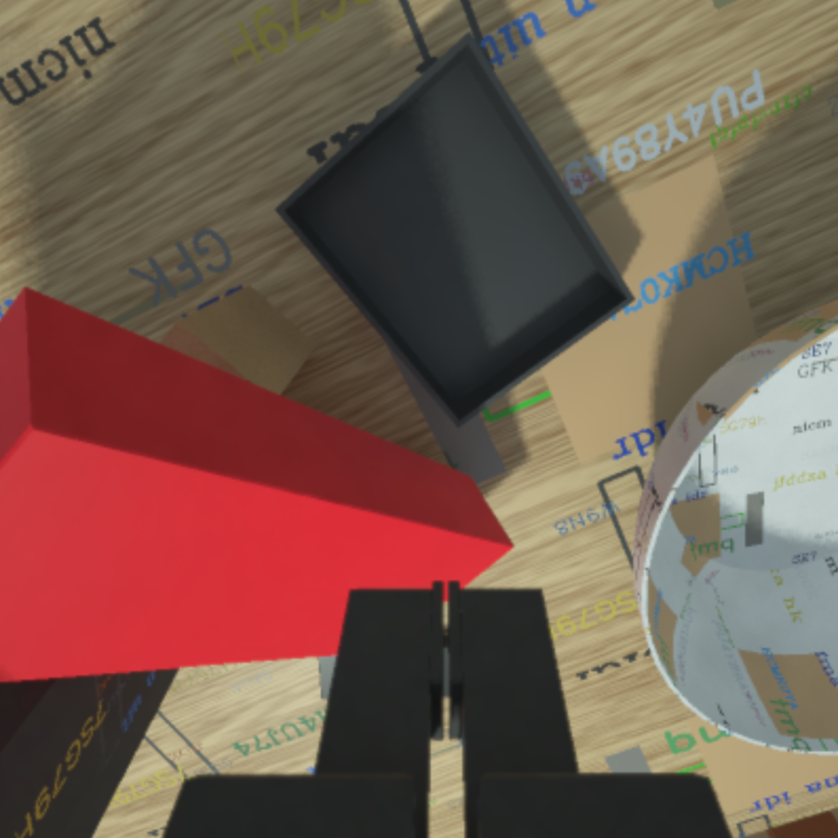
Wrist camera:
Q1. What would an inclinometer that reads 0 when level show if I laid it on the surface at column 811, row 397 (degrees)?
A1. 0

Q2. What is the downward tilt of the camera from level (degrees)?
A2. 68

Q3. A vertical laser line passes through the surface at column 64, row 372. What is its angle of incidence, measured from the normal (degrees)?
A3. 90

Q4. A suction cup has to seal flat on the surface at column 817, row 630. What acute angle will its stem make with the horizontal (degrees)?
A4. 33

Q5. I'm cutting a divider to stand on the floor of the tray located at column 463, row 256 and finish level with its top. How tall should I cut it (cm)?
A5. 1.8

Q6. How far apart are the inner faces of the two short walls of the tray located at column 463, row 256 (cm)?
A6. 8.9

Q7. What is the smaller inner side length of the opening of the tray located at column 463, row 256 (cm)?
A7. 7.0

